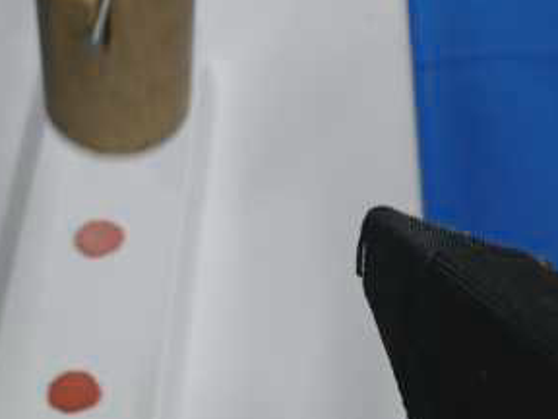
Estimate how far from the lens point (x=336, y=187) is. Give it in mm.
around 451 millimeters
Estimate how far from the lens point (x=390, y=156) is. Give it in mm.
around 461 millimeters
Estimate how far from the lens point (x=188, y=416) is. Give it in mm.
around 388 millimeters
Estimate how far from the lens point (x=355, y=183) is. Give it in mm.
around 452 millimeters
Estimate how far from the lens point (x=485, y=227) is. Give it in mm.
around 439 millimeters
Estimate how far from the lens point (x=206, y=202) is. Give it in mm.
around 447 millimeters
